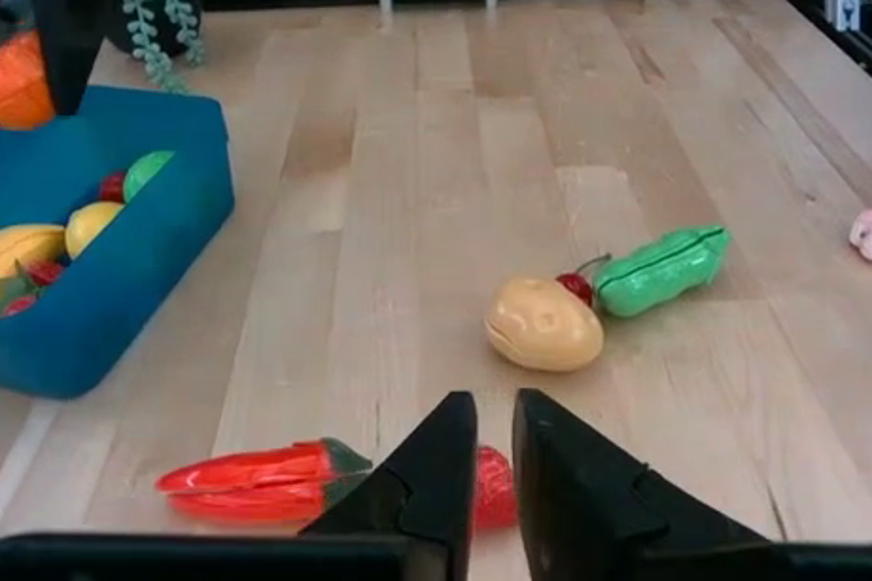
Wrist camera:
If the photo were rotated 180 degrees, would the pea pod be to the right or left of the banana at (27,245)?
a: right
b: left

b

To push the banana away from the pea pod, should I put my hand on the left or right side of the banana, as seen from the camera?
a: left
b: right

b

